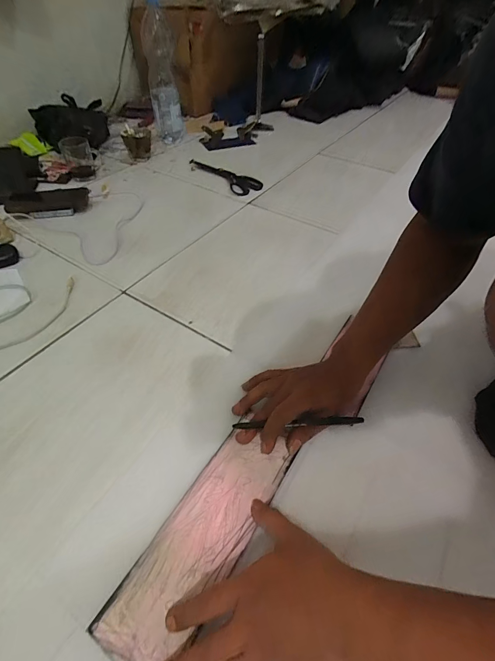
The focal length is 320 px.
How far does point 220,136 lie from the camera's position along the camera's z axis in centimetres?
104.6

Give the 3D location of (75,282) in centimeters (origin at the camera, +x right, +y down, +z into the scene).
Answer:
(-31.2, -8.7, 58.5)

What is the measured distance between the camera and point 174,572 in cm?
30.3

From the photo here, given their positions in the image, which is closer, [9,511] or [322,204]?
[9,511]

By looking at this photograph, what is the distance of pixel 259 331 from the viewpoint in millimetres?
504

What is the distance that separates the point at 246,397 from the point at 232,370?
2.52 inches

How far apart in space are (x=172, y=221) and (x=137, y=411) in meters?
0.44

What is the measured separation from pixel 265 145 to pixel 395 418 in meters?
0.97

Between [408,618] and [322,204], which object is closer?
[408,618]

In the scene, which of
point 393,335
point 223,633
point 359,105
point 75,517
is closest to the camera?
point 223,633

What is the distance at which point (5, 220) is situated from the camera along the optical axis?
2.062 feet

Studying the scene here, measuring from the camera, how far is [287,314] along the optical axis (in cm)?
52.5

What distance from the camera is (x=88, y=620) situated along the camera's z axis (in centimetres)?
27.6

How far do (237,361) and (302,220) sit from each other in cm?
42.6

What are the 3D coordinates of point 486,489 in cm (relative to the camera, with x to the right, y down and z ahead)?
(25.8, 17.1, 34.8)

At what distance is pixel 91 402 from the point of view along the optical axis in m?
0.42

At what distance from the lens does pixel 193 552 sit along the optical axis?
0.31 meters

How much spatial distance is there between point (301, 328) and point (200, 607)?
1.153ft

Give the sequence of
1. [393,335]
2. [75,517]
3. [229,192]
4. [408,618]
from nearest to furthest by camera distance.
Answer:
[408,618] → [75,517] → [393,335] → [229,192]

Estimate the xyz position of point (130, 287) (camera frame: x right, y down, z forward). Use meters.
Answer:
(-0.207, -0.076, 0.570)

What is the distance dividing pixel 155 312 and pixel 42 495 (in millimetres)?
289

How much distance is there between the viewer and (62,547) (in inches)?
12.34

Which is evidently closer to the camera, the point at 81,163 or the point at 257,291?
the point at 257,291
